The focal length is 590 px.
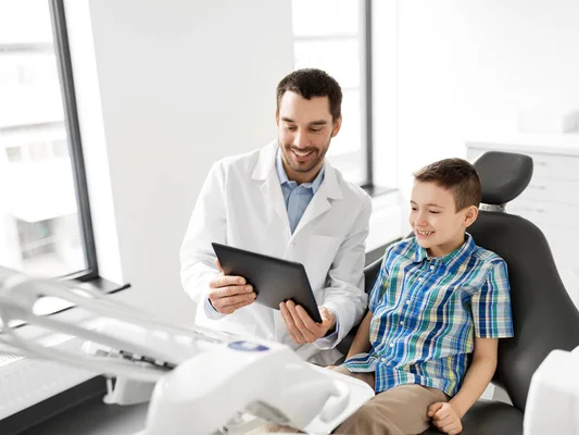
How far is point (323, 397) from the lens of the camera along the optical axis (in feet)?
2.19

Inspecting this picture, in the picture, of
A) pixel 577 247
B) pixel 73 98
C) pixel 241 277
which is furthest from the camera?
pixel 577 247

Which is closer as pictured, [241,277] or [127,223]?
[241,277]

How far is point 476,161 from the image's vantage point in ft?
5.28

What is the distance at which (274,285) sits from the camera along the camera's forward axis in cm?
130

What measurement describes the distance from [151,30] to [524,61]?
6.93 ft

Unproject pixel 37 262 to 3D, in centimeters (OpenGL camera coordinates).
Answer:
(-108, -19, -251)

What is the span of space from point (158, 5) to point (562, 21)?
215cm

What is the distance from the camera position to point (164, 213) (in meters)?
2.57

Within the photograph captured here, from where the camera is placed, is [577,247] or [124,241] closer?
[124,241]

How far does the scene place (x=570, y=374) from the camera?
0.47 meters

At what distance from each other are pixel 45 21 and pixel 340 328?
1724mm

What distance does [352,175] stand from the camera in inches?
164

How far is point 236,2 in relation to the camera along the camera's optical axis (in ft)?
8.96

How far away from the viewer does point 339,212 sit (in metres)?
1.72

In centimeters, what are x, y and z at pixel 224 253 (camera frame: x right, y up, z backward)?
(-15, -8, -134)

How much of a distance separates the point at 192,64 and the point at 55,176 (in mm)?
758

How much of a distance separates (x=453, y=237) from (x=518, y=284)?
0.20 metres

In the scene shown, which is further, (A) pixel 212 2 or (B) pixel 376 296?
(A) pixel 212 2

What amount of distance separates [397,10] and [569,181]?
161cm

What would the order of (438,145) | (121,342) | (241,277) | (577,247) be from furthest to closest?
(438,145) → (577,247) → (241,277) → (121,342)

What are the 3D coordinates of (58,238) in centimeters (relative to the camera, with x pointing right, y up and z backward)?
(-101, -9, -256)

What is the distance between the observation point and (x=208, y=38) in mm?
2630
